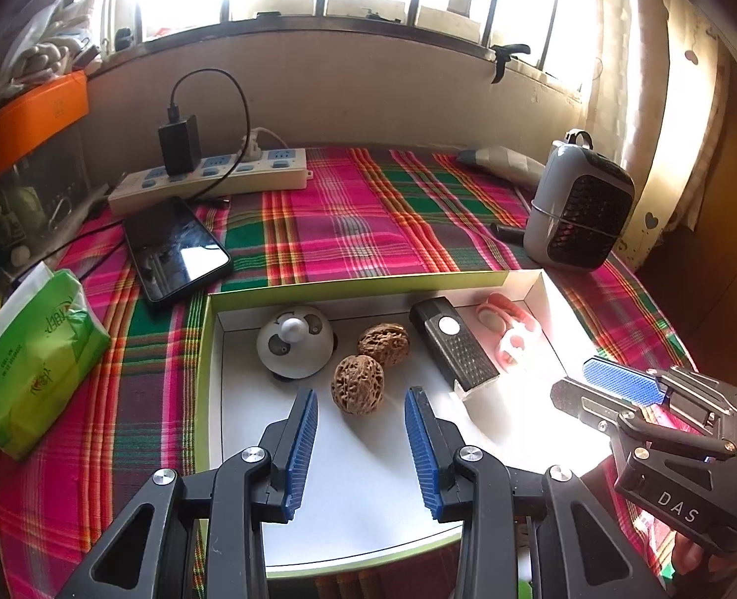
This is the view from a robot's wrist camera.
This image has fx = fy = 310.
Prompt: How far away from the viewer does pixel (437, 283) sit? Roughly is fine. Spell it out.
Response: eight inches

Prompt: is pixel (551, 215) more distant from the lens than pixel (570, 330)
Return a boolean.
Response: true

Prompt: Who is nearer to the camera, pixel (357, 239) or pixel (605, 418)?
Response: pixel (605, 418)

Prompt: How far is pixel (509, 272) from where the picture was taken? Roughly is fine. Spell it out.
Response: eight inches

Prompt: From the viewpoint of this shot, is pixel (143, 260) under 3.4 inches away? Return a boolean.
Response: false

Prompt: Find the real distance, not the image one, between pixel (357, 239) and pixel (605, 418). Roughly is fine. Spell it out.
Response: nine inches

Prompt: Could you work out the distance between pixel (551, 215) and pixel (143, 260)? Roughly is fine. Spell it out.
Response: fourteen inches

